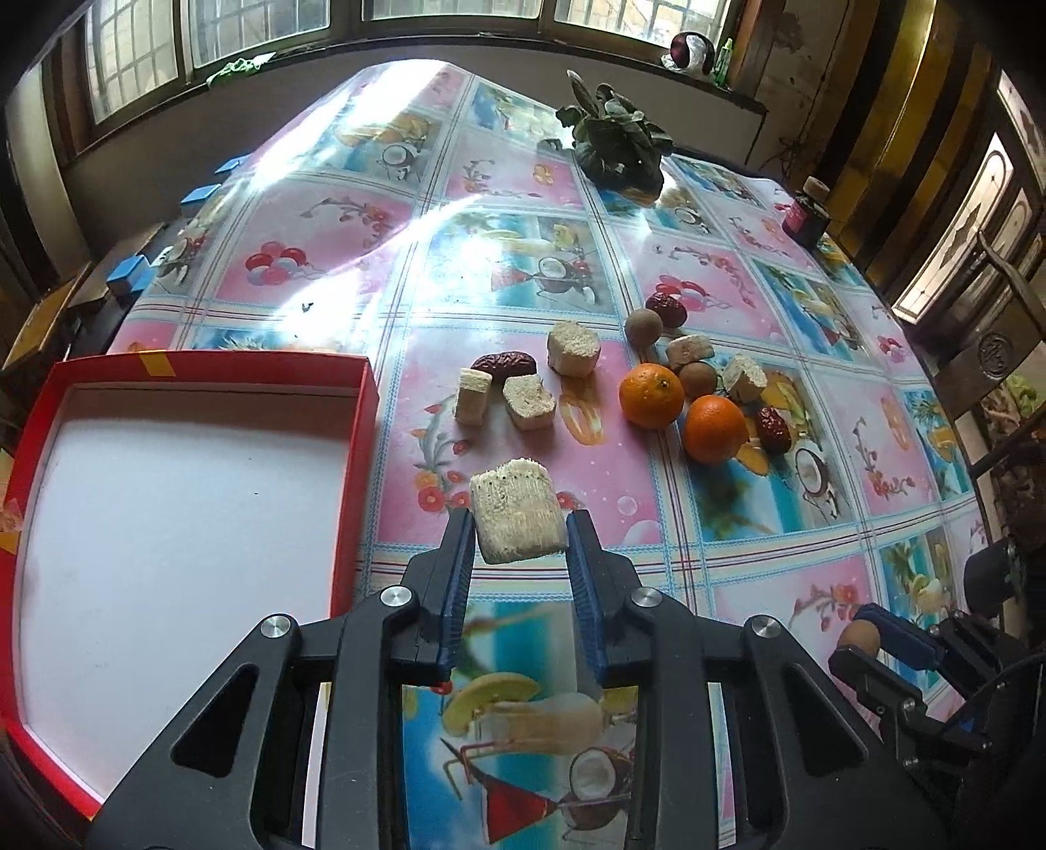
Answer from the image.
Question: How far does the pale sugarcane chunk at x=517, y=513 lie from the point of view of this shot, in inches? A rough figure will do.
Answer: 4 inches.

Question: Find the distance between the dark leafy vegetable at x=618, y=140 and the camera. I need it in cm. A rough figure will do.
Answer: 34 centimetres.

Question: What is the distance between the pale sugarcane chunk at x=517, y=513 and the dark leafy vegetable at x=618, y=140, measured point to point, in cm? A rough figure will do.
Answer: 42 centimetres.

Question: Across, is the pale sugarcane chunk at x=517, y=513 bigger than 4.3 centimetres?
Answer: No.

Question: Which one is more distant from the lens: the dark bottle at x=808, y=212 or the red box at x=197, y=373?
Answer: The dark bottle.

